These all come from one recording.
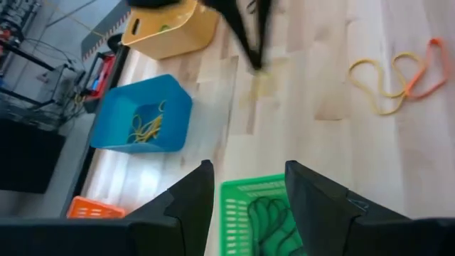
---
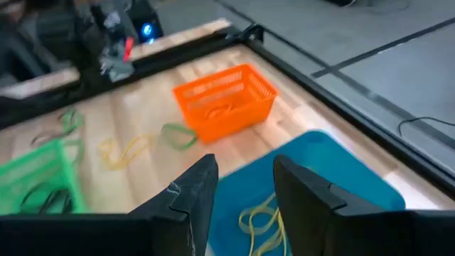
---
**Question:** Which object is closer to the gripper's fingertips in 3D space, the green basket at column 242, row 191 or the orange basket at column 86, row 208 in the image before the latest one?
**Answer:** the green basket

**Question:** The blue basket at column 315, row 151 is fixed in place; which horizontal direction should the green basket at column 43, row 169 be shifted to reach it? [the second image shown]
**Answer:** right

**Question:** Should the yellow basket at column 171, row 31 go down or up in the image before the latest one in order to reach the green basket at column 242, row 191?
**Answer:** down

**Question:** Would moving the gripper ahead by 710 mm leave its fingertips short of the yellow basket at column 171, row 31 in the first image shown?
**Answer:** no

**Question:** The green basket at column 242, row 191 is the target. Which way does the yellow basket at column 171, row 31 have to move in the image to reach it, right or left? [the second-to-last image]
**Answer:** right

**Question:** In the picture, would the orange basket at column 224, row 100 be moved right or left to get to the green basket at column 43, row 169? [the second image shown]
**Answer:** left

